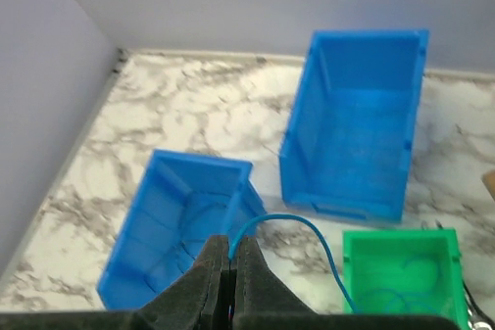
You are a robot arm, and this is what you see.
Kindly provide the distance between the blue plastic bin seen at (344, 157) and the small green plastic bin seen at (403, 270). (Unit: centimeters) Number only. 18.2
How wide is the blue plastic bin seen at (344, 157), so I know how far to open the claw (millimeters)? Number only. 148
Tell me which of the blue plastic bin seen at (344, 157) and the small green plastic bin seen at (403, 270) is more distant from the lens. blue plastic bin
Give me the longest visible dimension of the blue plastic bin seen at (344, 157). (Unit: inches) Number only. 9.8
